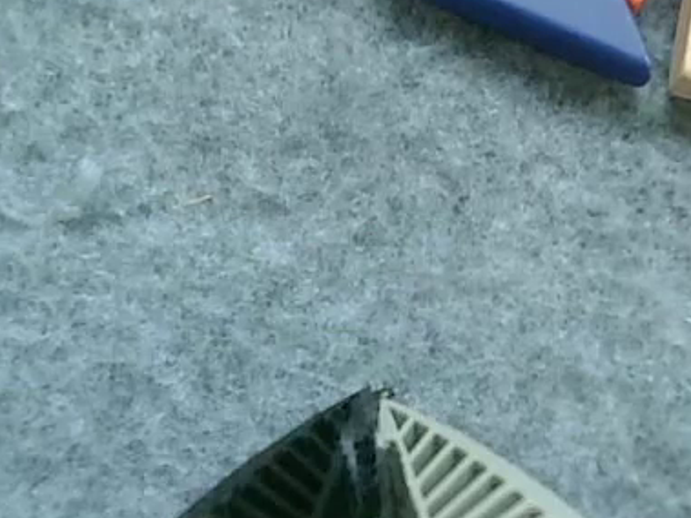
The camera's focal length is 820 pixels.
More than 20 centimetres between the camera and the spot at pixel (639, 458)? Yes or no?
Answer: No.
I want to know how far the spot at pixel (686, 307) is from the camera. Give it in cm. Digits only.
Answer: 12.6
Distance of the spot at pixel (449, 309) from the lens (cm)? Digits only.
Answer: 13.1
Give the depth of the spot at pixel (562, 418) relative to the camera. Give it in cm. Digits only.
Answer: 12.6
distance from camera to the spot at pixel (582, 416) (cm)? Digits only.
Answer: 12.5
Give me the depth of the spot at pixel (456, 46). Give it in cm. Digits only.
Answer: 13.9
